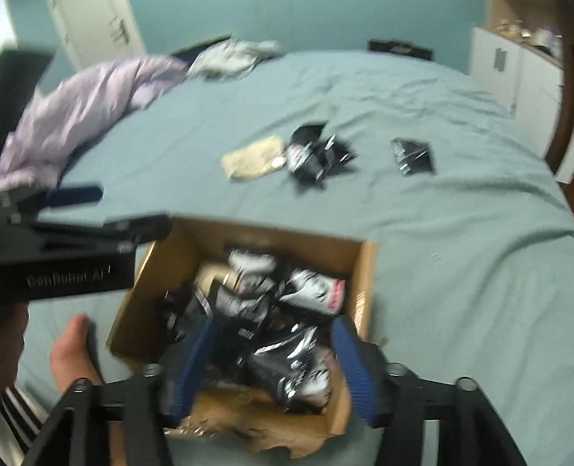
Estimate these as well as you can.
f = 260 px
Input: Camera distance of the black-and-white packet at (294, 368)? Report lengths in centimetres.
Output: ~15.0 cm.
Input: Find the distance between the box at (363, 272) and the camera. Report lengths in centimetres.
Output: ~16.3 cm.
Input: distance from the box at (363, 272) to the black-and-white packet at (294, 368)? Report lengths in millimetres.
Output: ~77 mm.
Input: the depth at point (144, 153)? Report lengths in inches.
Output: ~17.4 in.
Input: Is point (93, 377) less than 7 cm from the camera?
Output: Nope.
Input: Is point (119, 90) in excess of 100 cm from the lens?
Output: Nope.
